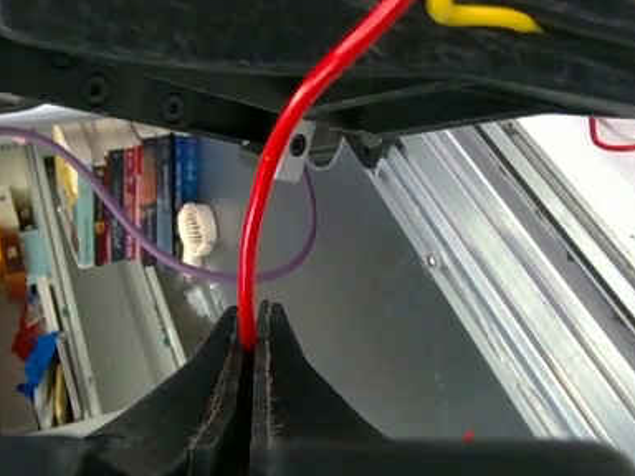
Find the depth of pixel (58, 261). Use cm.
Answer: The camera is 226.9 centimetres from pixel (58, 261).
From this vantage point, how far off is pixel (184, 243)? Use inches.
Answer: Its depth is about 33.9 inches.
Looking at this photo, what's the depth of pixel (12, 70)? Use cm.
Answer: Close to 11.1 centimetres.
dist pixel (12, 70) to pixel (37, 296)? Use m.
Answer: ~2.406 metres
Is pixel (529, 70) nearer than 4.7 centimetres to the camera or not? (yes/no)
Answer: no
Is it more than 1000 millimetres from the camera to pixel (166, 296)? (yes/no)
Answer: yes
